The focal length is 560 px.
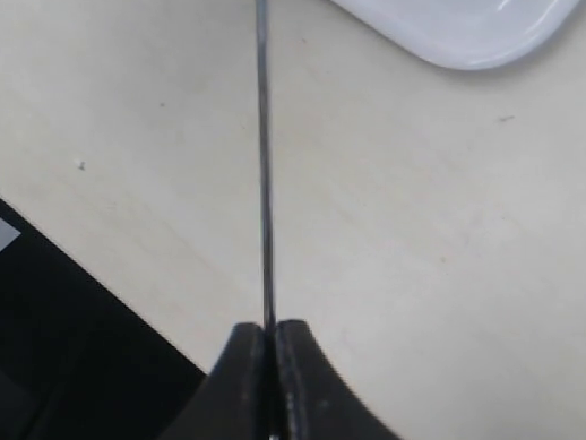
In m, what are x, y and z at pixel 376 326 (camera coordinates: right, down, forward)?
(0.033, 0.043, 0.227)

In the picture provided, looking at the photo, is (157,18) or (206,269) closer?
(157,18)

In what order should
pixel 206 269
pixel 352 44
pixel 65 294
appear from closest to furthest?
pixel 352 44 → pixel 206 269 → pixel 65 294

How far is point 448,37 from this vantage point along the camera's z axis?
7.48 inches

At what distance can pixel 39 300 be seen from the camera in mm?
387

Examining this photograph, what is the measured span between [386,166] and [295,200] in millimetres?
37

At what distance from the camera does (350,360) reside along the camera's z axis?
0.762 ft

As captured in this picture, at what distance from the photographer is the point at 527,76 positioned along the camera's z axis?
195 mm

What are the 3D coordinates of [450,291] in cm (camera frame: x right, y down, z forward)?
(6.0, 2.7, 21.8)

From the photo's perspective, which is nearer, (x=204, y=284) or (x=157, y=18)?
(x=157, y=18)

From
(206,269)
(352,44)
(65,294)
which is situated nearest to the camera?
(352,44)

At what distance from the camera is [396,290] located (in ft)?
0.727

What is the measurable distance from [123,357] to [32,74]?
19.6 centimetres

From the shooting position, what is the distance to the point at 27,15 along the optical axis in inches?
8.55

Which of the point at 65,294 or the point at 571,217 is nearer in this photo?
the point at 571,217

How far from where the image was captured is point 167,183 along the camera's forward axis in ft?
0.740

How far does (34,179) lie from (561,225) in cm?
20.9

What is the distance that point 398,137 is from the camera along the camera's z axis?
0.207 meters

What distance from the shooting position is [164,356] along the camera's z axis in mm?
353

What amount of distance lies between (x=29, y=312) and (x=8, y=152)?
7.41 inches

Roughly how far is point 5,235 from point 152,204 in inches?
8.92

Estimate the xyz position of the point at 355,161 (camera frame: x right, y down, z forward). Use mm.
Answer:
(24, -22, 211)

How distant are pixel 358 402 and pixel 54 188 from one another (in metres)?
0.191
